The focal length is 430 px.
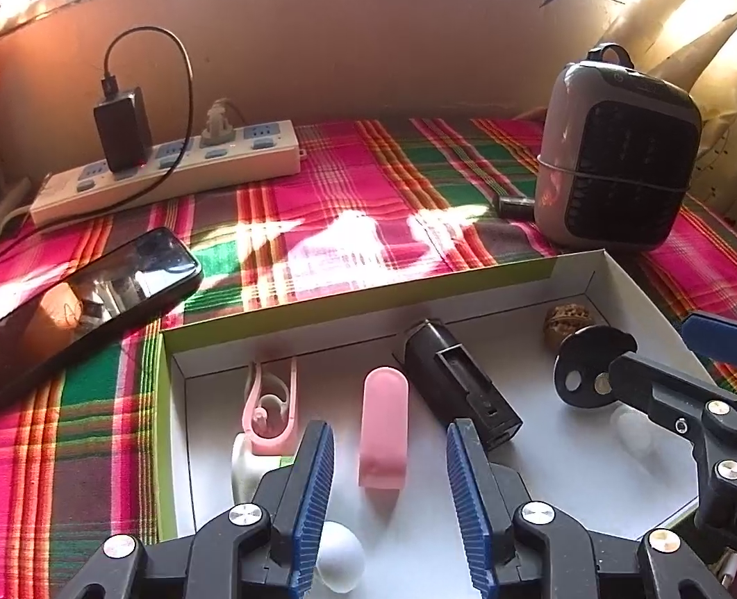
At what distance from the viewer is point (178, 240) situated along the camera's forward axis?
26.3 centimetres

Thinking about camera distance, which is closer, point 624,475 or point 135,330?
point 624,475

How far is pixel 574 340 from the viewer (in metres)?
0.18

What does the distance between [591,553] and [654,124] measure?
258 mm

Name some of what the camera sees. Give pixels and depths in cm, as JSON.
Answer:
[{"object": "grey heater", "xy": [617, 156], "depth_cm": 22.6}, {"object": "black phone", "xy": [89, 308], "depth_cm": 21.8}, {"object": "walnut", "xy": [567, 324], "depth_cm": 19.7}, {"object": "pink case", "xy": [384, 434], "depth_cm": 15.3}, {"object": "black round disc", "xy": [585, 374], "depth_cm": 17.9}, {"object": "charger", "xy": [123, 130], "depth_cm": 29.7}]

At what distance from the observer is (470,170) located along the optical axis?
1.210 feet

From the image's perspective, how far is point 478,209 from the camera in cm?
31.4

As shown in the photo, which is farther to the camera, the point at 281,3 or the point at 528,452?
the point at 281,3

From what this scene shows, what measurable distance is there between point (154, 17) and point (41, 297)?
0.33 m

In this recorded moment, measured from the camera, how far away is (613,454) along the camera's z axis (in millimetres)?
167

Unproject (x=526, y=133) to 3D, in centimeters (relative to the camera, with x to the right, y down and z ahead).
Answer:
(18.3, -19.7, 45.3)

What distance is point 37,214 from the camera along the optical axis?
291mm

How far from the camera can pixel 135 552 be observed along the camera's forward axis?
62mm

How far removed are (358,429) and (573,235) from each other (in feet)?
0.64

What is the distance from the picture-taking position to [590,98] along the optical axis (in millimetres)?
208

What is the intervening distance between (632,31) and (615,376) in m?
0.49

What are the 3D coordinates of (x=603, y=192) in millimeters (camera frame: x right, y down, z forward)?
(151, -72, 242)

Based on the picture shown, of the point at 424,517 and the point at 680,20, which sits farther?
the point at 680,20
